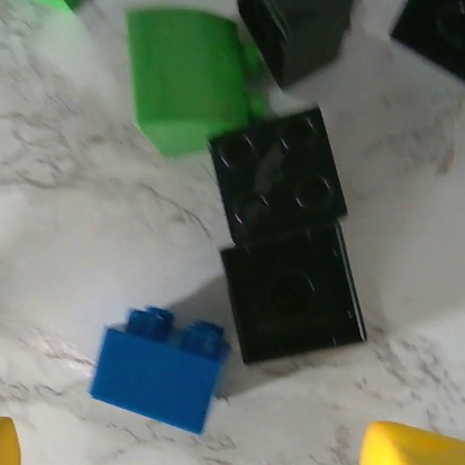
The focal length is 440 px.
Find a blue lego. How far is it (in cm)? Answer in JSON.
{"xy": [158, 370], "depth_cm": 11.1}
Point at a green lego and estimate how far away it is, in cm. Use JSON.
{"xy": [191, 64], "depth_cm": 11.6}
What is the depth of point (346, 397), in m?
0.132
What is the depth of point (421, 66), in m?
0.130
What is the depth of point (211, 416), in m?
0.140
